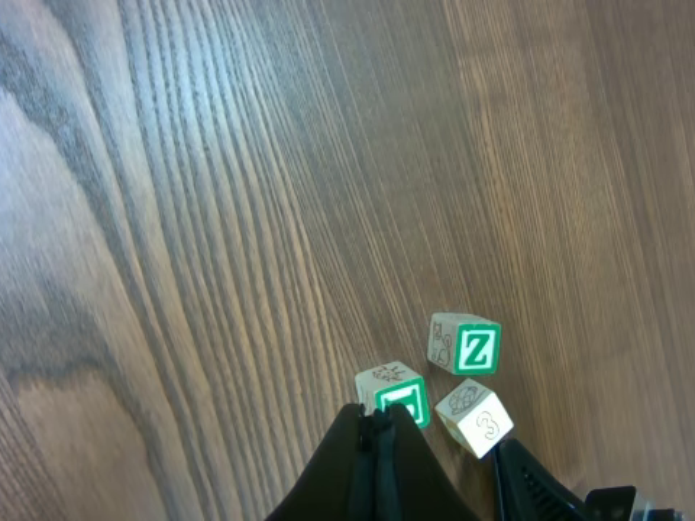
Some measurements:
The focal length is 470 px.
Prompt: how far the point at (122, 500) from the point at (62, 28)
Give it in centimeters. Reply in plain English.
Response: Somewhere around 22cm.

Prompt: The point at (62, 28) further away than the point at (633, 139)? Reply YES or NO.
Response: NO

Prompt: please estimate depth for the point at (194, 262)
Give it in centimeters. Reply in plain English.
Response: Approximately 24cm.

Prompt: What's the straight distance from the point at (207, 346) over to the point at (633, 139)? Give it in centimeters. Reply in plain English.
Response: Estimated: 32cm.

